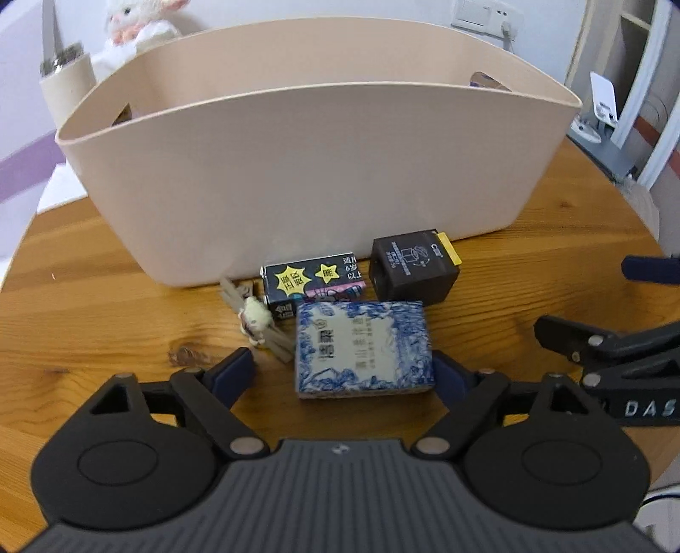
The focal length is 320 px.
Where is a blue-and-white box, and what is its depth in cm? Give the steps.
Position in the image: (364, 347)
Edge pixels: (294, 351), (430, 345)
Apparent span = √((430 − 294)² + (351 − 345)²) = 136 px
True span ≈ 6.2 cm
Distance from the camera = focal length × true span ÷ apparent span = 320 × 6.2 ÷ 136 = 14.6 cm
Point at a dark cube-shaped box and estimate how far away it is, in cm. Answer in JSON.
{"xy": [415, 272], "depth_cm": 16.0}
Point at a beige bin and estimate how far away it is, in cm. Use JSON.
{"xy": [298, 179], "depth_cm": 12.6}
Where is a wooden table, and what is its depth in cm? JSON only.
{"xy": [106, 306], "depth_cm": 17.4}
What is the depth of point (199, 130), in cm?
9.4
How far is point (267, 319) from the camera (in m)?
0.158
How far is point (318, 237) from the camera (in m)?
0.163
